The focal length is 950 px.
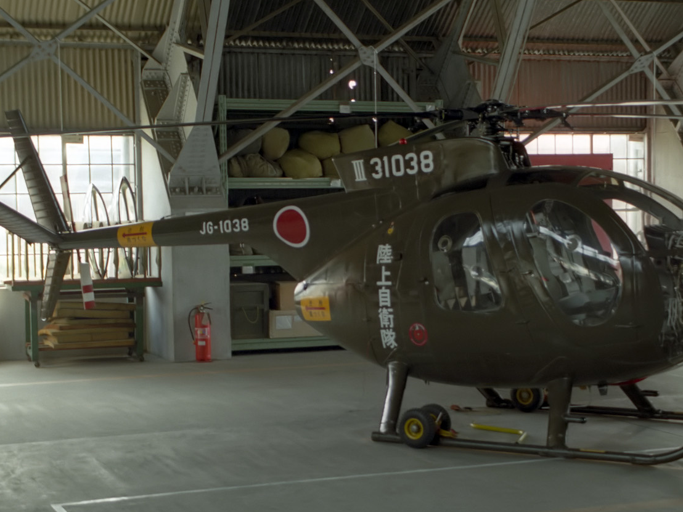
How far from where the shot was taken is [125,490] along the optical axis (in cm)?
694

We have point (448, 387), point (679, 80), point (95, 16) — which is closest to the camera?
point (448, 387)

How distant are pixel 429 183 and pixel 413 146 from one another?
0.37m

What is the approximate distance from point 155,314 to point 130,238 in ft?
19.0

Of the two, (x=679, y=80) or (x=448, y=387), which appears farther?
(x=679, y=80)

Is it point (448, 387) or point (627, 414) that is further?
point (448, 387)

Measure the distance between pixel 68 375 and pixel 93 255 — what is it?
134 inches

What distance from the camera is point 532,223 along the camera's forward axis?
24.1ft

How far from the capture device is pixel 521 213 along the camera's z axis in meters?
7.40

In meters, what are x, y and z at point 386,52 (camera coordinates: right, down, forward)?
(0.81, -3.66, 17.09)

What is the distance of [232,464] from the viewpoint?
7.72 metres

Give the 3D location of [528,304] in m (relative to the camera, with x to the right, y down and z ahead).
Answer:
(1.46, 0.38, 7.34)

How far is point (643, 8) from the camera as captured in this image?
1788 centimetres

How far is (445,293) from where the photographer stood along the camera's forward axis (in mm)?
7856

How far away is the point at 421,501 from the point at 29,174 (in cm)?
620

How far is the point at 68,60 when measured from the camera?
16.0 m

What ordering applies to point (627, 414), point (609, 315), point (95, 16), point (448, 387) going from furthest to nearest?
point (95, 16)
point (448, 387)
point (627, 414)
point (609, 315)

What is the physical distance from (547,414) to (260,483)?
367 centimetres

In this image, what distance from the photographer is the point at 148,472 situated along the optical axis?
748cm

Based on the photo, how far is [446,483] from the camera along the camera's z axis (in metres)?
6.90

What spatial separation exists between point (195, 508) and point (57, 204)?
5358 millimetres

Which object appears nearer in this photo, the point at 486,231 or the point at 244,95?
the point at 486,231

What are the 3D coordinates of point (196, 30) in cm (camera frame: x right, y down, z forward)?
(-239, -372, 1578)
